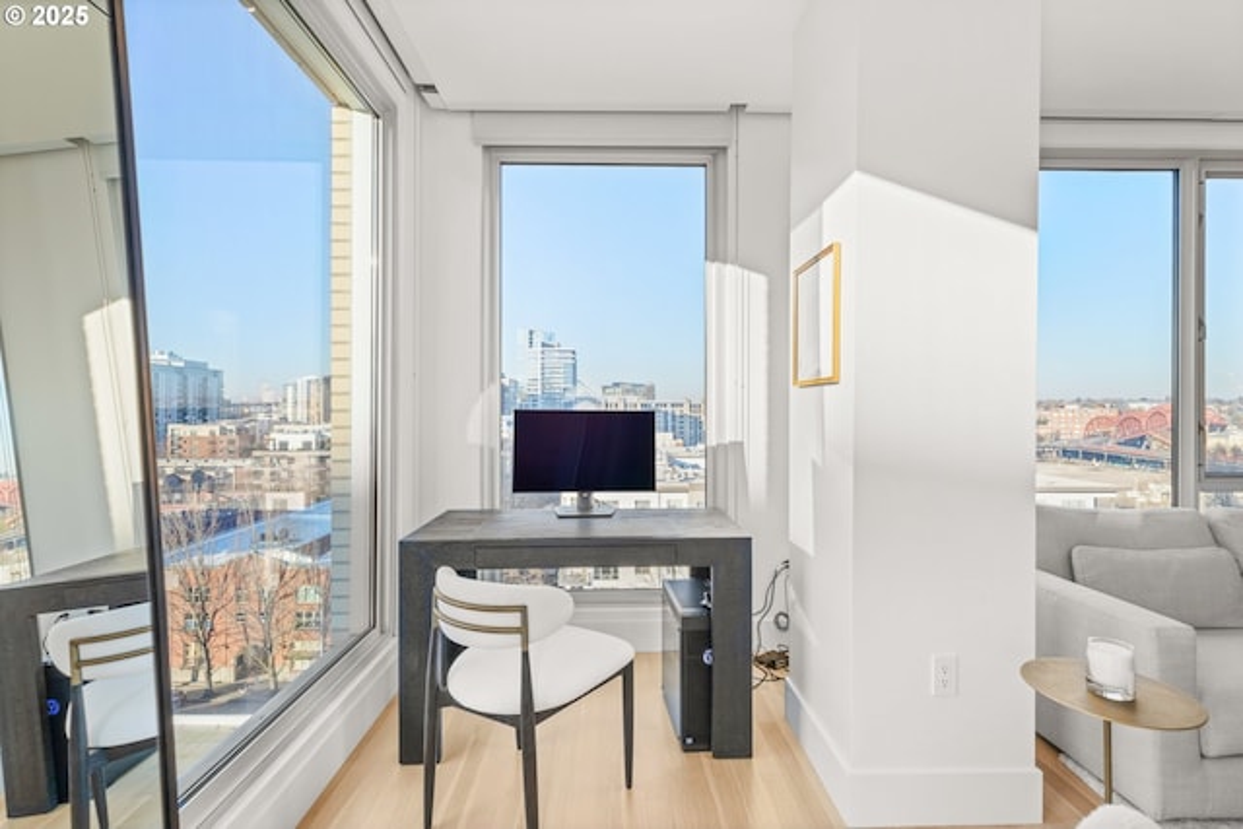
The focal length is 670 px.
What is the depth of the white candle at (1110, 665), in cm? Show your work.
Edges: (1110, 638), (1110, 700)
Physical size ≈ 14.3 cm
Size in the image = 700 − 638 = 62 px
Distance from the camera = focal length × physical size ÷ size in the image = 670 × 14.3 ÷ 62 = 154.5 cm
